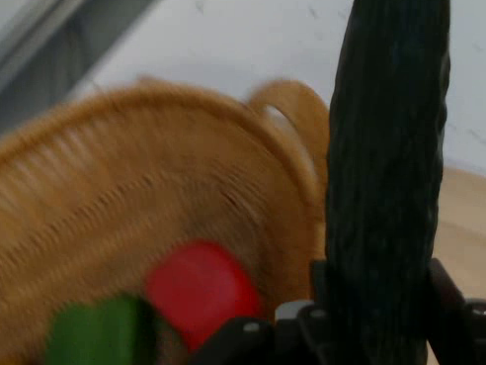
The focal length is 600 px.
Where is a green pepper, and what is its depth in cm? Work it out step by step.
Pixel: (101, 344)
Edge pixels: (45, 359), (154, 359)
Apparent span = 154 - 45 = 109 px
Real span ~ 7.4 cm
Distance from the camera = focal length * real span / apparent span = 600 * 7.4 / 109 = 40.7 cm
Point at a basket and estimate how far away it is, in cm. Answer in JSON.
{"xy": [70, 206], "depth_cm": 48.8}
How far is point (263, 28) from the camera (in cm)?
57.6
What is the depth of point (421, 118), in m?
0.149
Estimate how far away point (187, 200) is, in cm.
48.7
